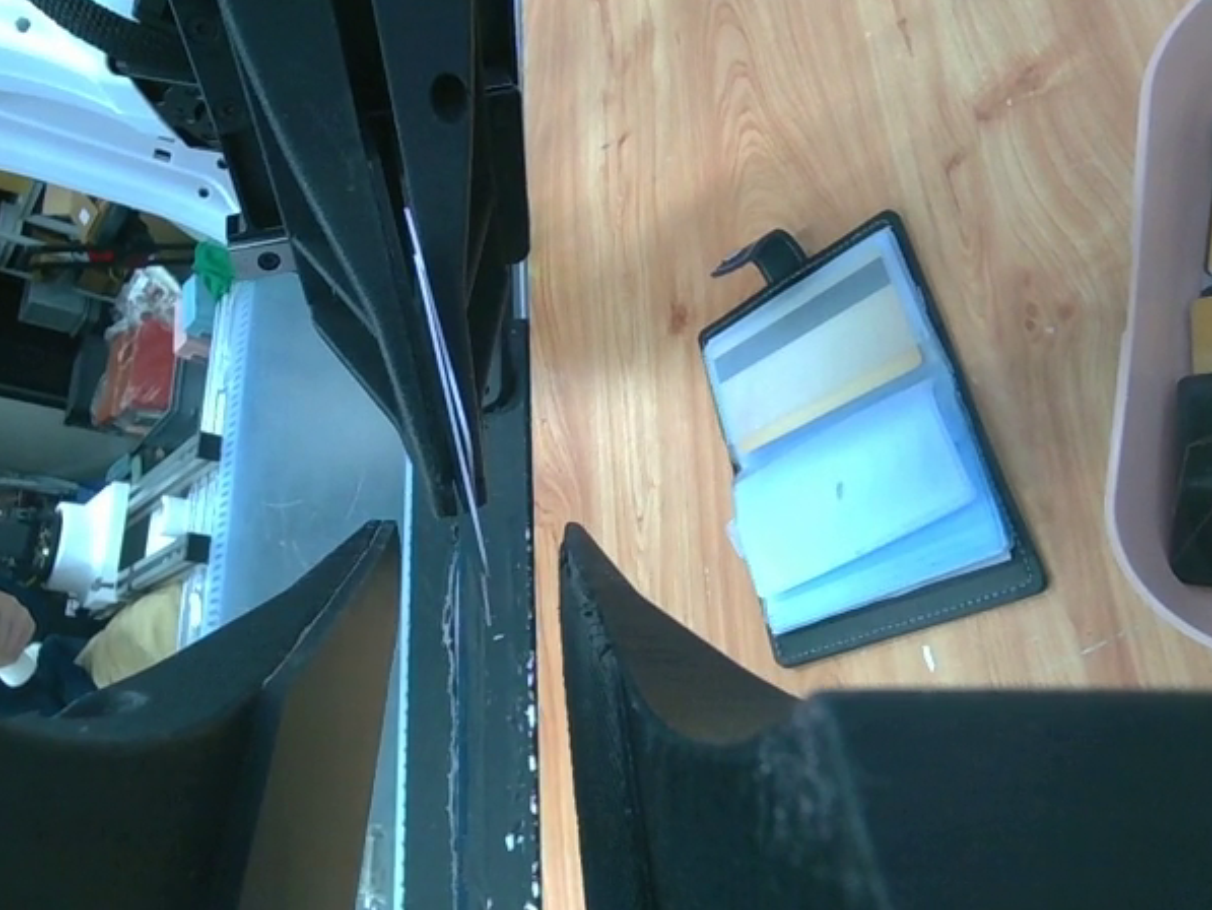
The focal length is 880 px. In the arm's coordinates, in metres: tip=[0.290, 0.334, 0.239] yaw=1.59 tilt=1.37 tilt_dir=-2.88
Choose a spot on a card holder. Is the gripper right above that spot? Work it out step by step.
Card holder: pixel (967, 592)
Going straight down, the gripper lands at: (1012, 655)
Error right in the image: about -0.008 m
Error up in the image: about 0.021 m
Image right, in the arm's axes = (cos(yaw), sin(yaw)) = (cos(1.59), sin(1.59)) = (-0.019, 1.000)
Image up, in the arm's axes = (-sin(yaw), cos(yaw)) = (-1.000, -0.019)
Move = error right * image right + error up * image up = -0.008 * (-0.019, 1.000) + 0.021 * (-1.000, -0.019) = (-0.021, -0.008) m
Goal = tip + move = (0.290, 0.334) + (-0.021, -0.008) = (0.269, 0.326) m
Length of the move = sqrt((-0.021)^2 + (-0.008)^2) = 0.022 m
Lined up (within 0.02 m)? 0.022 >= 0.02, so no
